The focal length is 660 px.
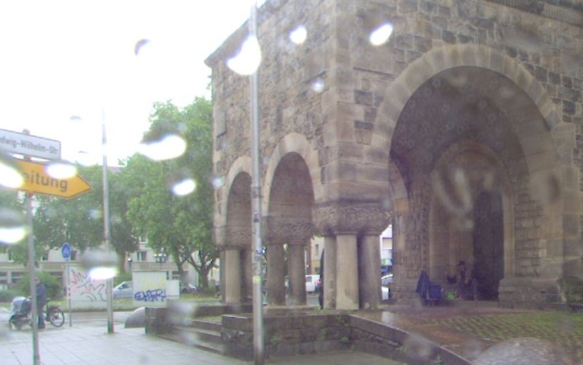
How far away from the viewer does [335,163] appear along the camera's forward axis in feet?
38.3

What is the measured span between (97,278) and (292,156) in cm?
2301

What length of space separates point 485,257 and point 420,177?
9.60 feet

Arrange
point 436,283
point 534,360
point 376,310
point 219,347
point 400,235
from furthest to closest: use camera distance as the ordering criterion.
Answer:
point 400,235
point 436,283
point 219,347
point 376,310
point 534,360

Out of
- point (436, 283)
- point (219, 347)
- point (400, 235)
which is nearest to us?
point (219, 347)

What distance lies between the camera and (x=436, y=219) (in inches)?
710

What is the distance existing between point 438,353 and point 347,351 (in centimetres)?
315

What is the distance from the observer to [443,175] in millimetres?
17716

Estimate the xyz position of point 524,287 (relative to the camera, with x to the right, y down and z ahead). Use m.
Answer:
(5.26, 2.23, 14.28)

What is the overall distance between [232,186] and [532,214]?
282 inches

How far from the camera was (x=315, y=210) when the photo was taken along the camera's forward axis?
12.1 meters

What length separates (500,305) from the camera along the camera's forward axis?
1495cm

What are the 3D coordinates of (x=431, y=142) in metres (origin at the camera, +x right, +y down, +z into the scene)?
(3.71, -1.06, 17.47)

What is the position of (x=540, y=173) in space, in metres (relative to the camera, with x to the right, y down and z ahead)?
(5.51, -0.26, 14.18)

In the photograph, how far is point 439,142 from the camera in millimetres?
17214

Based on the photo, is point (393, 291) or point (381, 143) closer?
point (381, 143)

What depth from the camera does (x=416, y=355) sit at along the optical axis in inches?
345

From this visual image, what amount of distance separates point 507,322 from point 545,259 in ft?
10.6

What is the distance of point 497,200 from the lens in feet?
58.4

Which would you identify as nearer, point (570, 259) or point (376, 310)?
point (376, 310)

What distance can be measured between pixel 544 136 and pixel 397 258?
6913 millimetres

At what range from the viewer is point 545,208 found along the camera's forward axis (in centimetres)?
1403

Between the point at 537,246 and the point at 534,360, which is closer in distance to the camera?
the point at 534,360
